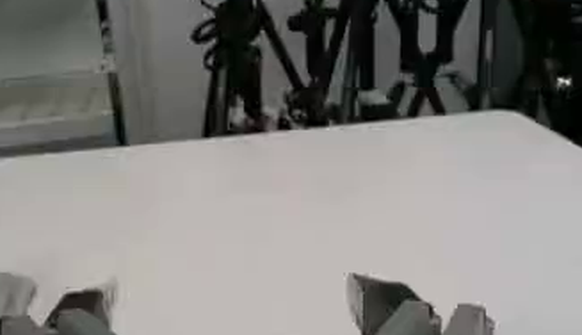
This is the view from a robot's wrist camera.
**Question:** Estimate depth: pixel (173, 159). Round it. Answer in a sentence.
**Answer:** In camera coordinates, pixel (173, 159) has a depth of 0.6 m.

**Question:** Could you figure out which of pixel (570, 184) and pixel (337, 82) is farther away? Answer in a sentence.
**Answer:** Of pixel (570, 184) and pixel (337, 82), the more remote from the camera is pixel (337, 82).

**Question:** If I'm looking through this camera, how far away is pixel (340, 123)? Round it. Answer in a sentence.
**Answer:** The z-distance from the camera to pixel (340, 123) is 1.2 m.

**Question:** Please report the distance between the lens and pixel (344, 49). Round it. Answer in a sentence.
**Answer:** The distance between the camera and pixel (344, 49) comes out to 1.3 m.

